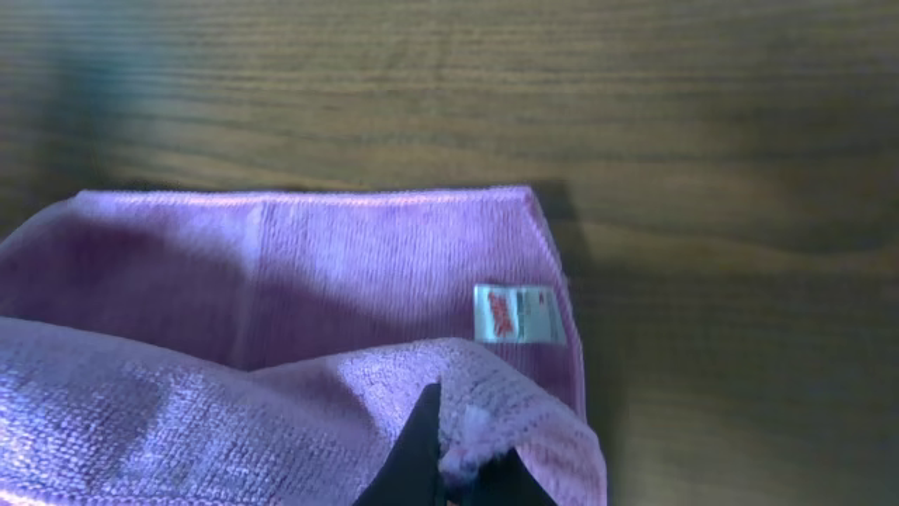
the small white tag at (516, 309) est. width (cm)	2.0
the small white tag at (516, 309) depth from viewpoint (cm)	17.0
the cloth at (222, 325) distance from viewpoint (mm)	194
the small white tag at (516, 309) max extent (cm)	3.1
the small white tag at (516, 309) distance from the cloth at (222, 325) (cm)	12.4
